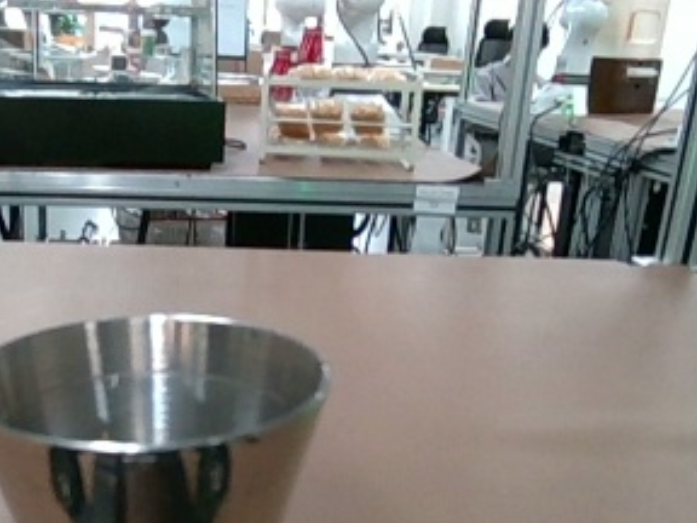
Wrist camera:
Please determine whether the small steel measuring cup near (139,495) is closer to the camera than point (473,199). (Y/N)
Y
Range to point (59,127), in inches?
approx. 65.4 inches
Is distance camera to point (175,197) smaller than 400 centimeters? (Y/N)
Y
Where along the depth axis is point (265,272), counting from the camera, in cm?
approx. 104.2 centimeters
